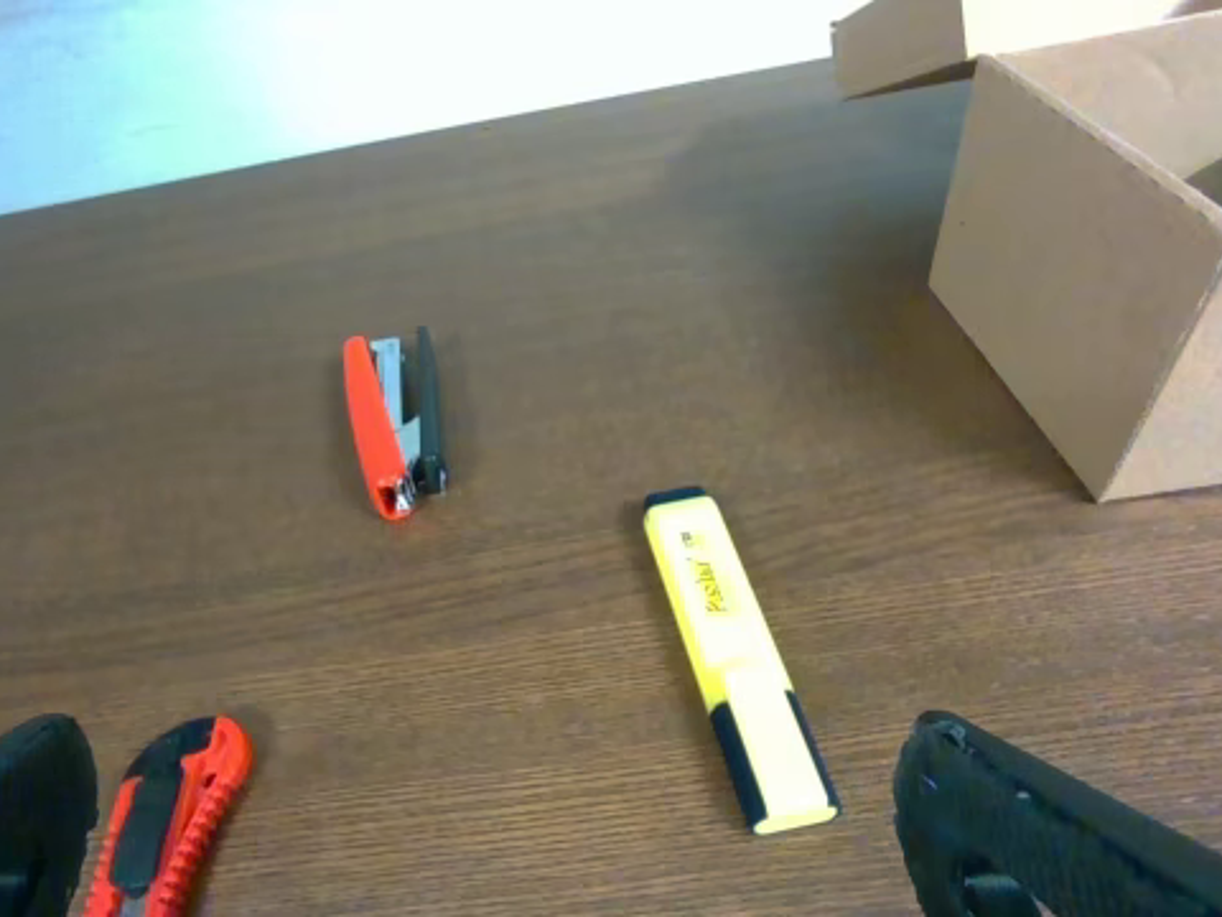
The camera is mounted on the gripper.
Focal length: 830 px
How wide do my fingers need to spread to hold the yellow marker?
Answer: 2.4 cm.
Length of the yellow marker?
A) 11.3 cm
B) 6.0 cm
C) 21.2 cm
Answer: A
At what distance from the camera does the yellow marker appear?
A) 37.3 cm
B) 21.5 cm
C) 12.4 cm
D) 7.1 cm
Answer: B
